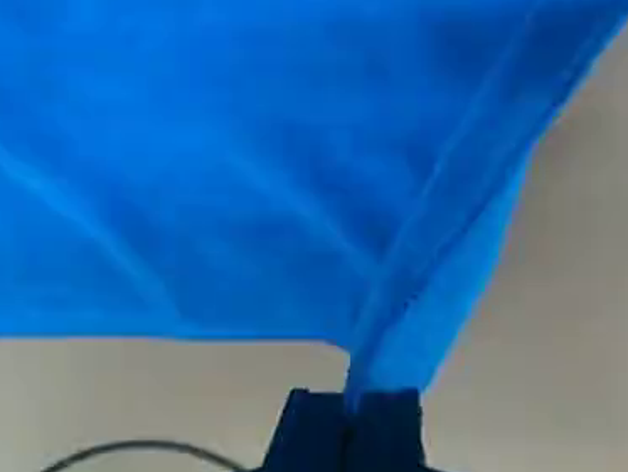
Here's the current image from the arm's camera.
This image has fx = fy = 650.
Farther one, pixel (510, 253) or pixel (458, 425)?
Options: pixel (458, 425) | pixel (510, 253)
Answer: pixel (458, 425)
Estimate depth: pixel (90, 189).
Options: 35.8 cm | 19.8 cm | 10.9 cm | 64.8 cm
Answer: 35.8 cm
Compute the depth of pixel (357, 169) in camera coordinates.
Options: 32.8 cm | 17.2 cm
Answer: 32.8 cm
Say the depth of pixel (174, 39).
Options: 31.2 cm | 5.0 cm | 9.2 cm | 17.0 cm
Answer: 31.2 cm
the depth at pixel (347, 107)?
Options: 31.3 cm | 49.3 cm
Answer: 31.3 cm
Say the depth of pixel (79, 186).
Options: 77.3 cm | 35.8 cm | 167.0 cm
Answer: 35.8 cm
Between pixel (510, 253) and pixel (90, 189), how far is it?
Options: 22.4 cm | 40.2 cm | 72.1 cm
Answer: 22.4 cm
